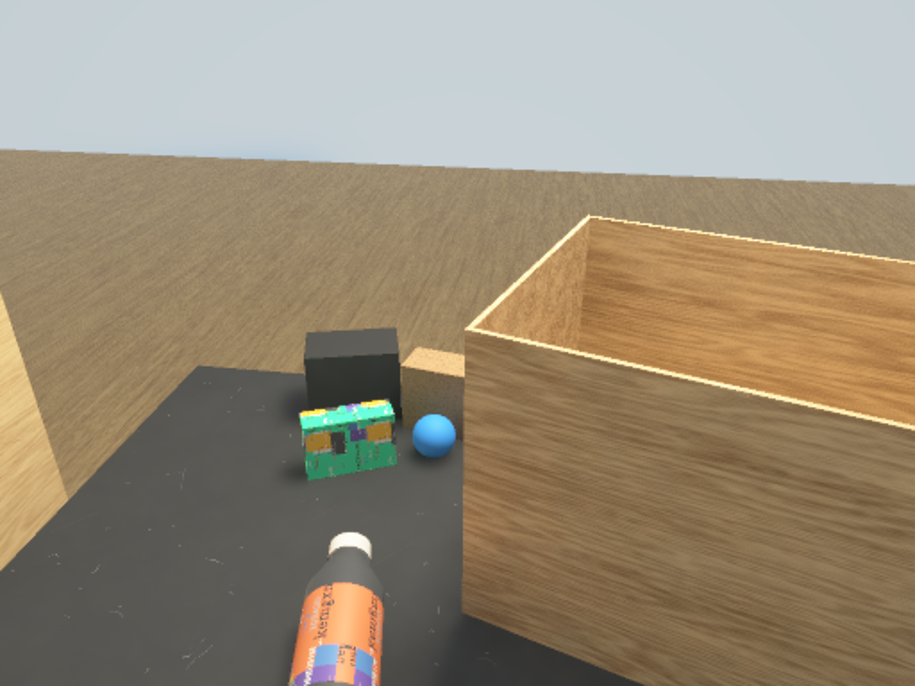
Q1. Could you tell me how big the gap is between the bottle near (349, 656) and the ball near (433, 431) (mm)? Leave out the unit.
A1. 135

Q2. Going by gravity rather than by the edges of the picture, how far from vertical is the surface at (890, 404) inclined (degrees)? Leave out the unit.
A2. 0

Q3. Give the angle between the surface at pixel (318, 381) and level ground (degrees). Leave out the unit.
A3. 90

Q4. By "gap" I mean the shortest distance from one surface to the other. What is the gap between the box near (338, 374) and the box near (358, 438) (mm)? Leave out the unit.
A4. 49

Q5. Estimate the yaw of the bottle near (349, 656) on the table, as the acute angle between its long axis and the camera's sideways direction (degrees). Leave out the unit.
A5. 87

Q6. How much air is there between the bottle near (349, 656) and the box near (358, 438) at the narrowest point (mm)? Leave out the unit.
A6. 116

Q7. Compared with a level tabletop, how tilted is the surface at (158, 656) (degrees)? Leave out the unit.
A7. 0

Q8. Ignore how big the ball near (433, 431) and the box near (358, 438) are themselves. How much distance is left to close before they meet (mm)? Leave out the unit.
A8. 18

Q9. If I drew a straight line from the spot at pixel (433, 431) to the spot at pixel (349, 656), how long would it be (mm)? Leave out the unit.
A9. 251

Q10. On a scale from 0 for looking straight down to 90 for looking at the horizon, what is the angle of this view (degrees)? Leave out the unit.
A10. 62

